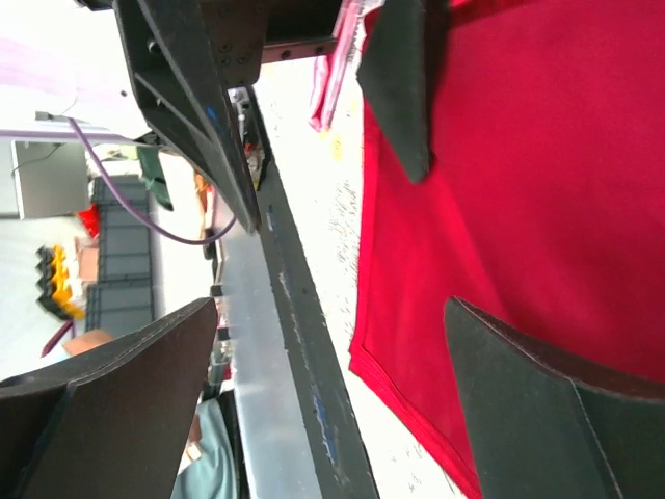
> 4 centimetres forward along the gripper axis — would that still leave it short of the red cloth at 534,220?
no
> How far is the red cloth at 534,220 displaced sideways from the gripper fingers? Roughly is fine. Say it as you would aloud.
eight centimetres right
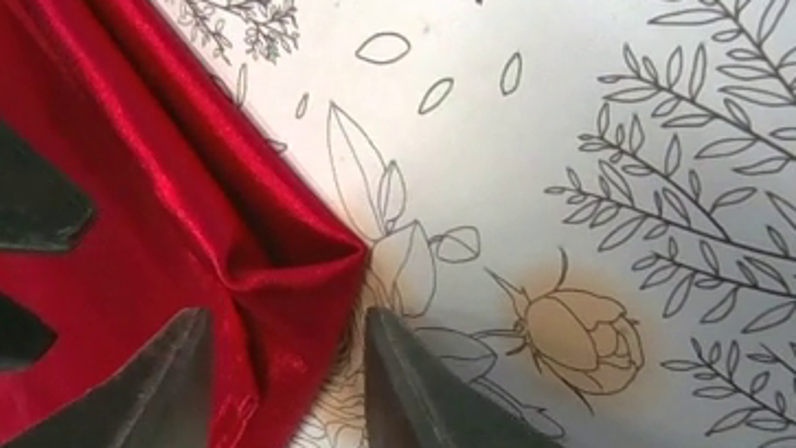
> 1 centimetre forward along the gripper axis — would that still leave it short of the red cloth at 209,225?
yes
